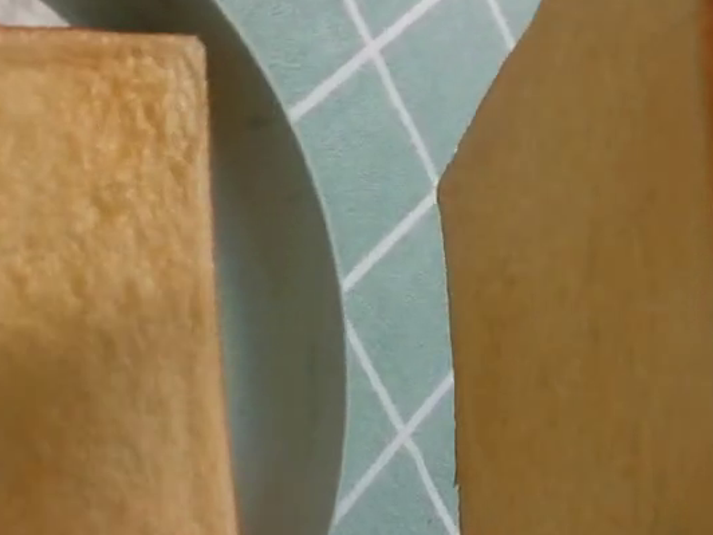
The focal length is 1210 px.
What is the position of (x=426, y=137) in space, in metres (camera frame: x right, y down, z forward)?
(0.018, -0.034, 0.322)

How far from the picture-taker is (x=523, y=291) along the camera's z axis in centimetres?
16.8

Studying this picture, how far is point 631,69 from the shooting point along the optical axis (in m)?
0.13

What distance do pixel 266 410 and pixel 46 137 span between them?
0.07 metres

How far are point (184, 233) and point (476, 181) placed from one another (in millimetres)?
60

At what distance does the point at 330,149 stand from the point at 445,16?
61 millimetres

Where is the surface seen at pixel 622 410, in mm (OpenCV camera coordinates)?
(28, 15, 129)

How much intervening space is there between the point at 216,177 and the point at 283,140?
0.02m

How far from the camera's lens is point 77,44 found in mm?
212

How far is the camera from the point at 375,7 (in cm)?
31.2

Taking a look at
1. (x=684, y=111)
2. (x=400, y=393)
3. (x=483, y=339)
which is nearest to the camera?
(x=684, y=111)

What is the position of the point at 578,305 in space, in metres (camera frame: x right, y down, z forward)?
(0.026, 0.004, 0.144)

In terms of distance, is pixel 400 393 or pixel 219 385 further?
pixel 400 393

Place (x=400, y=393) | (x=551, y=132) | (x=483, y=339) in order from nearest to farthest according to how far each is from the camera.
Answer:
(x=551, y=132) → (x=483, y=339) → (x=400, y=393)

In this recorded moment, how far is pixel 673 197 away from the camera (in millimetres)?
116

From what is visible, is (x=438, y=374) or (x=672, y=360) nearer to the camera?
(x=672, y=360)

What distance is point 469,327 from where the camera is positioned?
0.20 metres

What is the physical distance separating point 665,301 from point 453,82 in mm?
222

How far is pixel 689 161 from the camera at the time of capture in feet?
0.37

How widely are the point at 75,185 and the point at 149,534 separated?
0.06m

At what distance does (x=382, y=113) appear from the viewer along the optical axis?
0.31m

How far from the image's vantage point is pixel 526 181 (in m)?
0.17

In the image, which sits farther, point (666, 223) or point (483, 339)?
point (483, 339)
